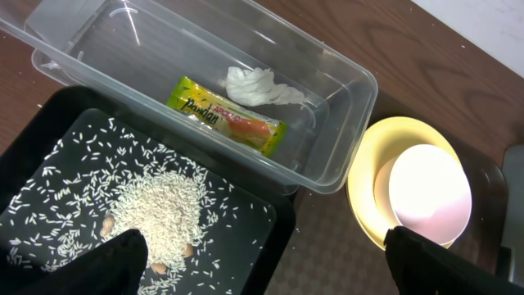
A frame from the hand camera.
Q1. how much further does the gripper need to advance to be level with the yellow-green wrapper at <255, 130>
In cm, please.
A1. around 21.6cm

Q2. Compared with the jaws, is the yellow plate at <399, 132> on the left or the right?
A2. right

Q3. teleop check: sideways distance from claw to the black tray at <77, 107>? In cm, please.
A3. left 19.9cm

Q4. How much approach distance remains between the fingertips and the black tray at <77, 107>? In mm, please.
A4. around 200mm

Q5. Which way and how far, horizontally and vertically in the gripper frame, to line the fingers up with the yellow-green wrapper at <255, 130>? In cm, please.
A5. left 1.0cm and down 4.6cm

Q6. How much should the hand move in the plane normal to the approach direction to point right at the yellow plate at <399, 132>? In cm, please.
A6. right 18.7cm and down 7.0cm

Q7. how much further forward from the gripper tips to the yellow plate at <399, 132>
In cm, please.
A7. around 27.0cm

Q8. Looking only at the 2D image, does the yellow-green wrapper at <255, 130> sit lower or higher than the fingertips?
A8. higher

